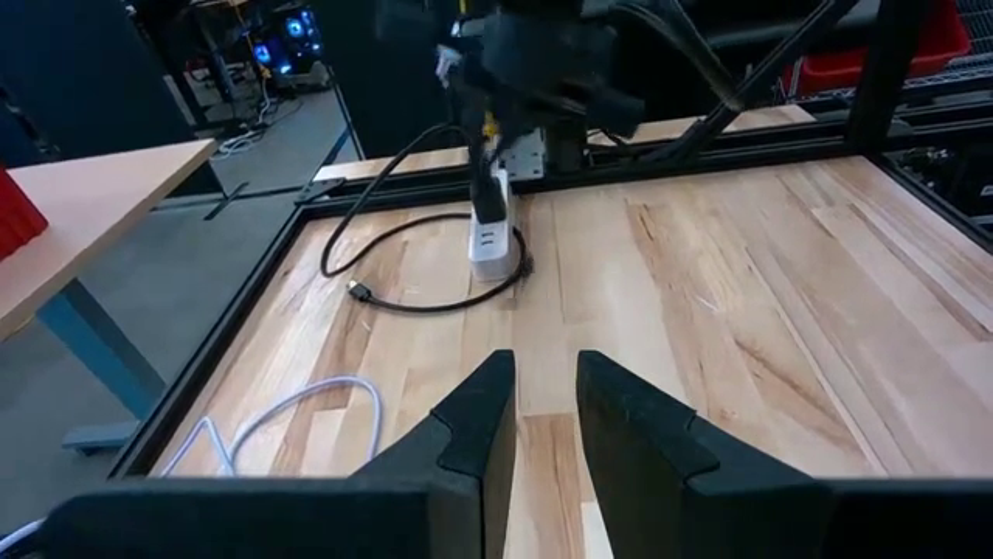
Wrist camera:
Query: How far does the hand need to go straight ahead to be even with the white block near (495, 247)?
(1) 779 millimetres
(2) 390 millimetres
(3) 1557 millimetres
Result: (2)
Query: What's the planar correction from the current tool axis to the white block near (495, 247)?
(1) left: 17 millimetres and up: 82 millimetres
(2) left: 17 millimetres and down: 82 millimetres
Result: (2)
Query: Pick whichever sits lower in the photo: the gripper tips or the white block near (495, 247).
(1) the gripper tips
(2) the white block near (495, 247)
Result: (1)
